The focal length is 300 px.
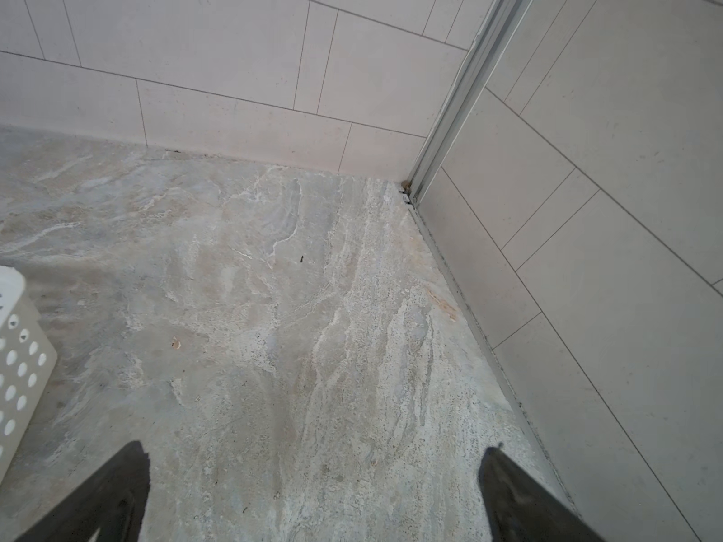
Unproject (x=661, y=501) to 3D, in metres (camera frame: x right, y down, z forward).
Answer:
(0.247, 0.178, 0.275)

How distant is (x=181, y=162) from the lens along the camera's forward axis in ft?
1.35

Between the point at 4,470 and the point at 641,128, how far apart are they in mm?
548

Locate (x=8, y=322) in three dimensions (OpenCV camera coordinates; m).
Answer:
(-0.207, 0.028, 0.156)

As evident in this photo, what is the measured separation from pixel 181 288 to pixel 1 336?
0.14 metres

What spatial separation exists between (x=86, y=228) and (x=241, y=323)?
0.20m

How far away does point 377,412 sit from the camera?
0.918 ft

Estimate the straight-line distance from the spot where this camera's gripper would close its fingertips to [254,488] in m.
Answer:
0.17

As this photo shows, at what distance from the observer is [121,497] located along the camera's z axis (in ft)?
0.23

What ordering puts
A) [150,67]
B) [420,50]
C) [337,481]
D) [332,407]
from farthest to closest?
1. [420,50]
2. [150,67]
3. [332,407]
4. [337,481]

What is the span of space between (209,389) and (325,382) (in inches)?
3.99

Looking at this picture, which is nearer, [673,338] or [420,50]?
[673,338]

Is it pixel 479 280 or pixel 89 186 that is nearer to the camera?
pixel 89 186

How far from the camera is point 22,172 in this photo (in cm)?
31.5

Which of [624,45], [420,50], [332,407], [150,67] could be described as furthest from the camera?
[420,50]

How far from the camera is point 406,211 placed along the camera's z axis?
1.696 feet

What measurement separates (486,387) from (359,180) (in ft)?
1.15

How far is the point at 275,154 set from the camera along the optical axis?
1.597 ft

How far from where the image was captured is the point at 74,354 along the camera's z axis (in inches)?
8.69

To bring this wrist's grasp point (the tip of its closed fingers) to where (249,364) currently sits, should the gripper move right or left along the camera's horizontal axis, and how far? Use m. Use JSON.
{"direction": "left", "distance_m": 0.093}

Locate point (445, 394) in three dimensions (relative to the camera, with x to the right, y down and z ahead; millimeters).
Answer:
(83, 118, 318)

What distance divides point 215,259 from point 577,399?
1.345ft

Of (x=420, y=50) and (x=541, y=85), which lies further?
(x=420, y=50)

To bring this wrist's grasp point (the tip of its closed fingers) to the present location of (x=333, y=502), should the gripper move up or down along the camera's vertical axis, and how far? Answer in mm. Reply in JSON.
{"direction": "down", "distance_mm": 110}

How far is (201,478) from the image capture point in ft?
0.67

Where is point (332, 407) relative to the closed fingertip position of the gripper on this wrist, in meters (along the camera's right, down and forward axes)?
(-0.017, 0.061, 0.175)

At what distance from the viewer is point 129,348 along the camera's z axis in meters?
0.24
